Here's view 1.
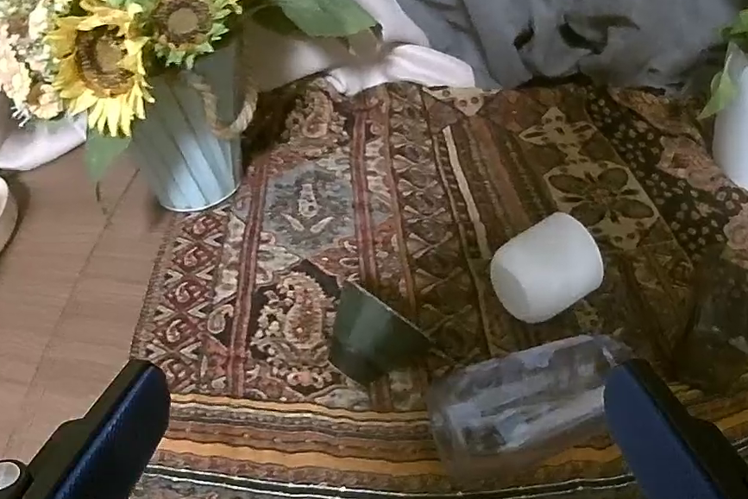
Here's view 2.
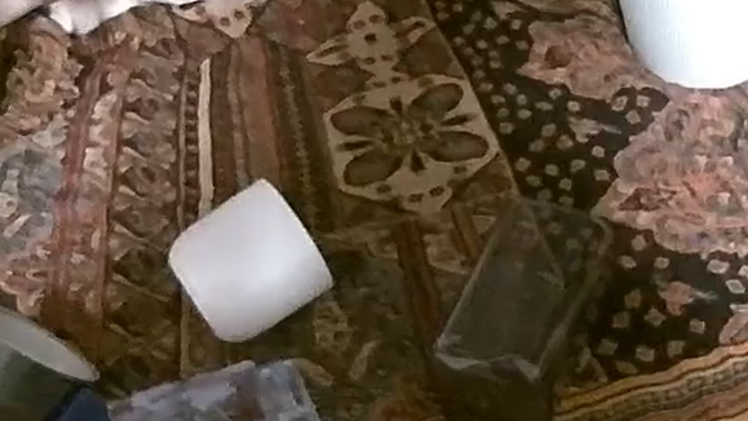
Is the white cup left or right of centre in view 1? Right
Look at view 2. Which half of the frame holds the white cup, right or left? Left
